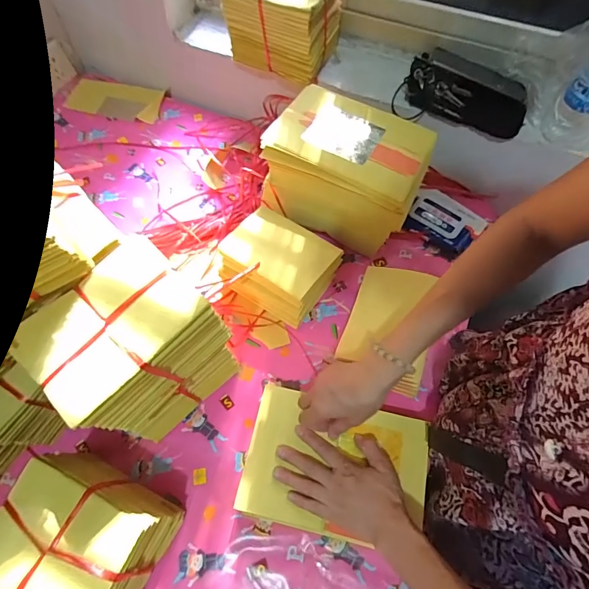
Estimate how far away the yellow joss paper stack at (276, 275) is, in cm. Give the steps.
Edge pixels: (230, 232), (322, 295)
Physical size ≈ 18.5 cm
Size in pixels = √((322 - 230)² + (295 - 232)²) = 112 px
Focal length ≈ 370 px
Distance = focal length · physical size / size in pixels = 370 · 18.5 / 112 = 61.1 cm
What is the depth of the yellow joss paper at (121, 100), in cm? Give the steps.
Edge pixels: (70, 92), (160, 108)
Physical size ≈ 21.8 cm
Size in pixels = √((160 - 70)² + (108 - 92)²) = 91 px
Distance = focal length · physical size / size in pixels = 370 · 21.8 / 91 = 88.6 cm
